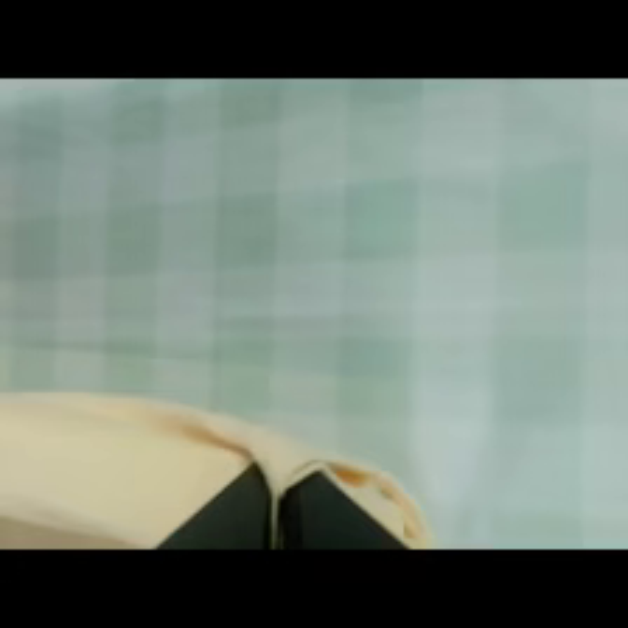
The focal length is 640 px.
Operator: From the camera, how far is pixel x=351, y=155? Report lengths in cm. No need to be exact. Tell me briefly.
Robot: That's 36cm.
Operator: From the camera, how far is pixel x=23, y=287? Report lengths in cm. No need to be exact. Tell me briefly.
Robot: That's 45cm.
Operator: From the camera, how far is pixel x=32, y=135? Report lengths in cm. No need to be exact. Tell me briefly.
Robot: That's 45cm.
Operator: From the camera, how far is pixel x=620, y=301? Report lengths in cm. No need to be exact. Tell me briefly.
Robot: That's 31cm.
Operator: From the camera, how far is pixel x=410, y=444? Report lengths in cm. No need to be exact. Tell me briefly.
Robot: That's 34cm.
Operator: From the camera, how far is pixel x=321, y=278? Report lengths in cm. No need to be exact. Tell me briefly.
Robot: That's 37cm.
